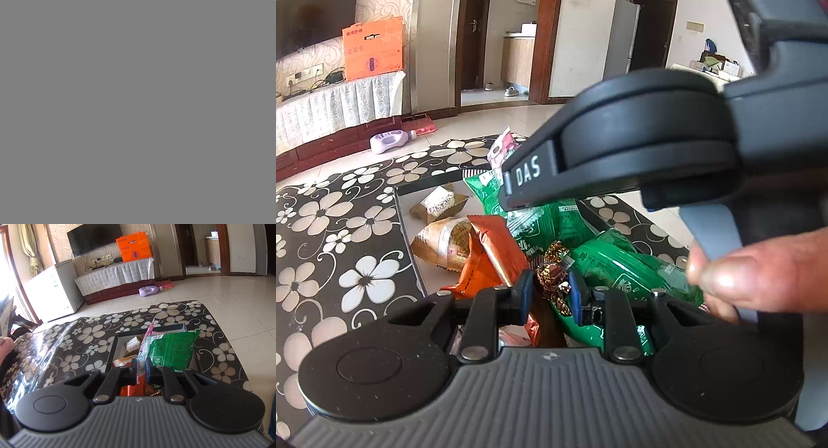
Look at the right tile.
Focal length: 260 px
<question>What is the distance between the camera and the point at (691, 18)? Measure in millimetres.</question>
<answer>2650 mm</answer>
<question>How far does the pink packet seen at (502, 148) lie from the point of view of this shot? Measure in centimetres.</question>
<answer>20.1 cm</answer>
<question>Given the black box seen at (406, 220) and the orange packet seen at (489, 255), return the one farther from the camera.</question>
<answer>the black box</answer>
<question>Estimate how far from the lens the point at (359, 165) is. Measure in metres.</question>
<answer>1.201 m</answer>
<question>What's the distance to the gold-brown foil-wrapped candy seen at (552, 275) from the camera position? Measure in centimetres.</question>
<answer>15.3 cm</answer>
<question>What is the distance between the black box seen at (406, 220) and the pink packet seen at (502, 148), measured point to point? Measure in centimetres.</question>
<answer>14.9 cm</answer>
